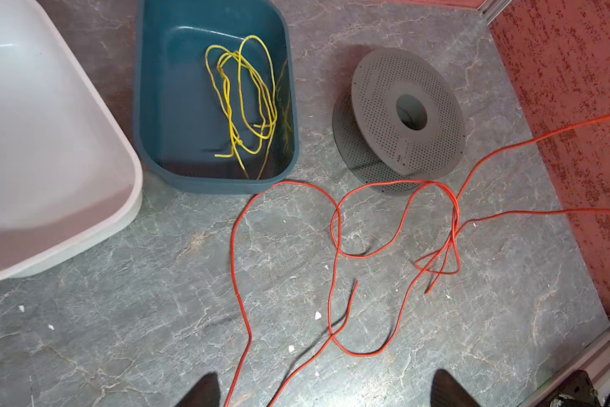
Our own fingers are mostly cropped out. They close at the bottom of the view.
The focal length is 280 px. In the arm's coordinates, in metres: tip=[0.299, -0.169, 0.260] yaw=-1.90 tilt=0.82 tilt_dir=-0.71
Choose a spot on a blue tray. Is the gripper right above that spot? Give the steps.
Blue tray: pixel (195, 11)
Going straight down, the gripper lands at: (241, 336)
Gap right in the picture ~ -0.086 m
Gap up in the picture ~ 0.374 m
Picture right, in the arm's axes = (cos(yaw), sin(yaw)) = (cos(-1.90), sin(-1.90)) = (-0.323, -0.946)
Picture up, in the arm's axes = (-sin(yaw), cos(yaw)) = (0.946, -0.323)
Move = gap right * picture right + gap up * picture up = -0.086 * (-0.323, -0.946) + 0.374 * (0.946, -0.323) = (0.382, -0.039) m
Goal = tip + move = (0.299, -0.169) + (0.382, -0.039) = (0.681, -0.208) m
Length of the move = sqrt(0.382**2 + (-0.039)**2) = 0.384 m
Lined up (within 0.02 m)? 0.384 >= 0.02, so no
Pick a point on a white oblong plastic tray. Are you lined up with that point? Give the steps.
White oblong plastic tray: pixel (33, 169)
Going straight down, the gripper lands at: (241, 336)
Gap right in the picture ~ -0.213 m
Gap up in the picture ~ 0.156 m
Picture right, in the arm's axes = (cos(yaw), sin(yaw)) = (cos(-1.90), sin(-1.90)) = (-0.323, -0.946)
Picture up, in the arm's axes = (-sin(yaw), cos(yaw)) = (0.946, -0.323)
Move = gap right * picture right + gap up * picture up = -0.213 * (-0.323, -0.946) + 0.156 * (0.946, -0.323) = (0.216, 0.151) m
Goal = tip + move = (0.299, -0.169) + (0.216, 0.151) = (0.515, -0.018) m
Length of the move = sqrt(0.216**2 + 0.151**2) = 0.264 m
Lined up (within 0.02 m)? 0.264 >= 0.02, so no
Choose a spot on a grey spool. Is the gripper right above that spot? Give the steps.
Grey spool: pixel (418, 90)
Going straight down, the gripper lands at: (241, 336)
Gap right in the picture ~ 0.231 m
Gap up in the picture ~ 0.325 m
Picture right, in the arm's axes = (cos(yaw), sin(yaw)) = (cos(-1.90), sin(-1.90)) = (-0.323, -0.946)
Picture up, in the arm's axes = (-sin(yaw), cos(yaw)) = (0.946, -0.323)
Move = gap right * picture right + gap up * picture up = 0.231 * (-0.323, -0.946) + 0.325 * (0.946, -0.323) = (0.233, -0.324) m
Goal = tip + move = (0.299, -0.169) + (0.233, -0.324) = (0.532, -0.493) m
Length of the move = sqrt(0.233**2 + (-0.324)**2) = 0.399 m
Lined up (within 0.02 m)? 0.399 >= 0.02, so no
